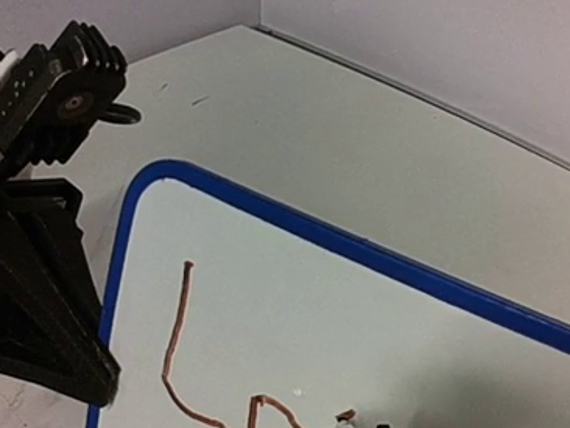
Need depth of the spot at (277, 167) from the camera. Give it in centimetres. That's 50.7 centimetres.
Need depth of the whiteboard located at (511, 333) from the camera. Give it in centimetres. That's 11.4 centimetres.
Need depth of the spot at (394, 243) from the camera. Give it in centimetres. That's 42.6 centimetres.
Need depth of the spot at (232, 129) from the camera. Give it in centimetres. That's 55.5 centimetres.
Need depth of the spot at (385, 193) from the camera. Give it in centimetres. That's 47.5 centimetres.
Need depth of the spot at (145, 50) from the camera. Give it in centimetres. That's 71.3 centimetres.
